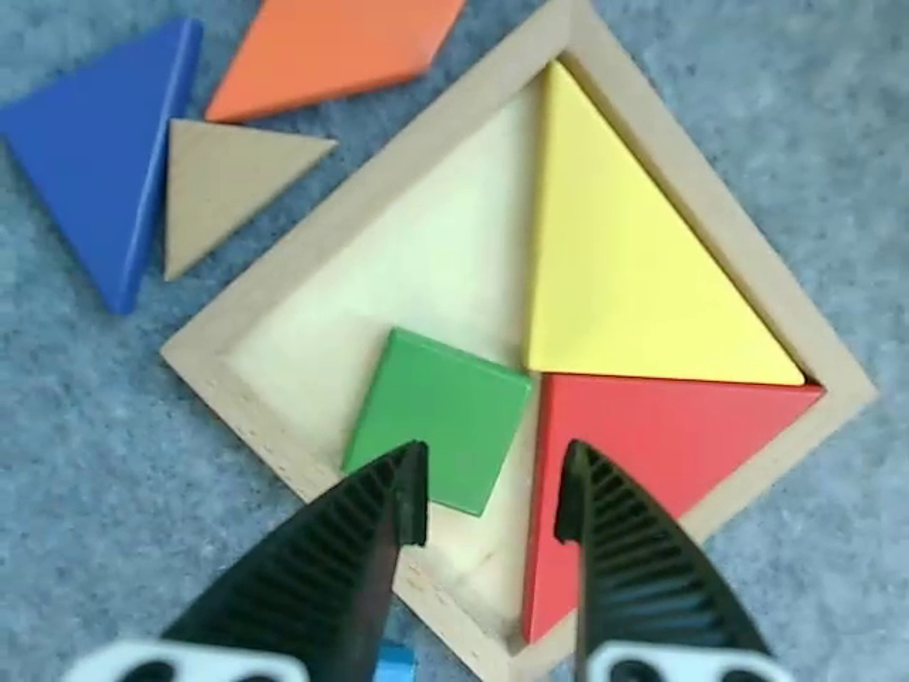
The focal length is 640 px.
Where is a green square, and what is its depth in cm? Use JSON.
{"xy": [442, 418], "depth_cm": 14.5}
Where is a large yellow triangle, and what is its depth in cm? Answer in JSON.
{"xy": [625, 272], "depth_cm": 14.6}
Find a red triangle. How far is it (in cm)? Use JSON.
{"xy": [639, 455], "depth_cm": 15.2}
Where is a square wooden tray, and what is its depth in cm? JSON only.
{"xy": [372, 203], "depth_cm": 14.0}
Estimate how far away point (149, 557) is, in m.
0.154
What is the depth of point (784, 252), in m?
0.156
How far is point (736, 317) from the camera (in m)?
0.150
